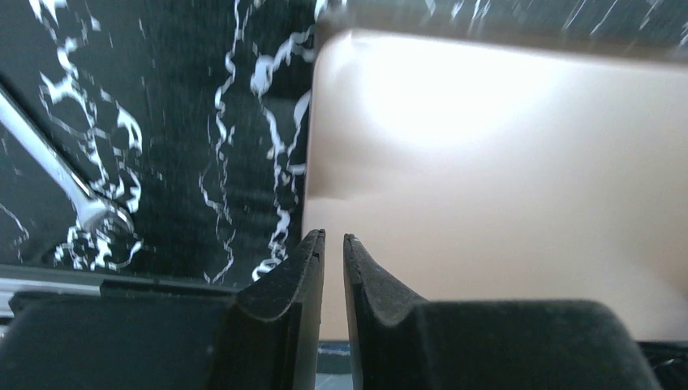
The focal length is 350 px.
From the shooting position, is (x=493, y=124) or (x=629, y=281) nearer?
(x=493, y=124)

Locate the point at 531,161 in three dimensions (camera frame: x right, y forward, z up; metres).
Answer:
(0.134, 0.240, 0.026)

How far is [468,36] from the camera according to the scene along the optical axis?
0.618 ft

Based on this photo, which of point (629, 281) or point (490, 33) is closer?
point (490, 33)

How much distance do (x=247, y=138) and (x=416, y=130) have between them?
10.6cm

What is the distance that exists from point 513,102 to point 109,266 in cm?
32.2

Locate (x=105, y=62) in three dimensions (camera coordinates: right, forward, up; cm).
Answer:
(-12.5, 18.7, 7.3)

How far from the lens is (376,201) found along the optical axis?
0.255 metres

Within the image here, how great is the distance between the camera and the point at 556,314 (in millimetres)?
33

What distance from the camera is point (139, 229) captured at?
10.24 inches

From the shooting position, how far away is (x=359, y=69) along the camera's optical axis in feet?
0.645

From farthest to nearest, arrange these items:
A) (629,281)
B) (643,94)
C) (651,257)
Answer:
(629,281) > (651,257) > (643,94)

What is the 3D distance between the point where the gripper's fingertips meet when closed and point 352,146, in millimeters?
93

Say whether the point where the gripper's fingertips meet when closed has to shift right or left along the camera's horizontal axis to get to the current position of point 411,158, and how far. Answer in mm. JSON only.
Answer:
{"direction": "right", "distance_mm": 52}

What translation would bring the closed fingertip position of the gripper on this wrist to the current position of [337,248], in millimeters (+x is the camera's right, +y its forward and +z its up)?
(2, 134, -22)

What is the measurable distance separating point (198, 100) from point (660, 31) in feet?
0.860

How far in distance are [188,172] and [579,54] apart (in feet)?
0.813

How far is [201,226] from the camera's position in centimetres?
26.2

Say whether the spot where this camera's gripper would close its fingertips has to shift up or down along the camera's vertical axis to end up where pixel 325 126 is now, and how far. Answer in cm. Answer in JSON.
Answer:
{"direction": "up", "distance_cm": 6.2}

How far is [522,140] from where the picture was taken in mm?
230

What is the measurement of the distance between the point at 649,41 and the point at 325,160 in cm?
19.7

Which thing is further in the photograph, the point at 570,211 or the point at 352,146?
the point at 570,211

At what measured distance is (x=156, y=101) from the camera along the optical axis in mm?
202

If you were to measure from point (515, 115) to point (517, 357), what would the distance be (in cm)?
22.1

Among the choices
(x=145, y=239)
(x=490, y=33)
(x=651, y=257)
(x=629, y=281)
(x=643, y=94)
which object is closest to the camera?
(x=490, y=33)

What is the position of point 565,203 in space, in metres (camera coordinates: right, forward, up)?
(0.174, 0.265, -0.004)

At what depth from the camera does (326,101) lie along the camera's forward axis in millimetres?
207
